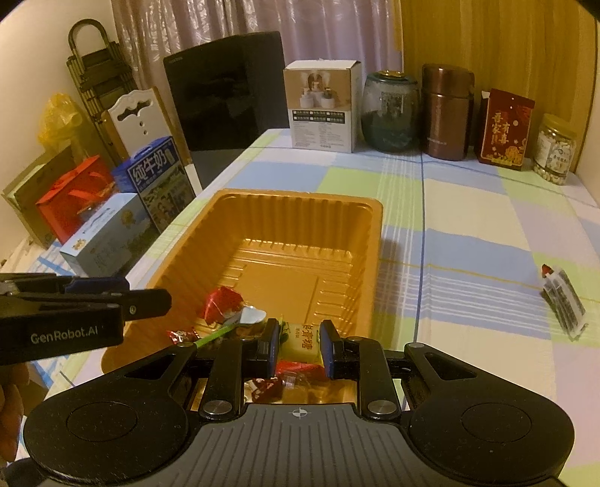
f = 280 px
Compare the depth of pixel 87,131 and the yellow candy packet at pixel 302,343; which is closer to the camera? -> The yellow candy packet at pixel 302,343.
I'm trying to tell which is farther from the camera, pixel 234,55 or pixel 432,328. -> Pixel 234,55.
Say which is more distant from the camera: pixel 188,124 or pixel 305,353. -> Pixel 188,124.
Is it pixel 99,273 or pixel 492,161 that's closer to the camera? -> Pixel 492,161.
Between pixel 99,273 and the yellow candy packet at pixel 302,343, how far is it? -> 72.7cm.
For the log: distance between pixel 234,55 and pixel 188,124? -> 31.9cm.
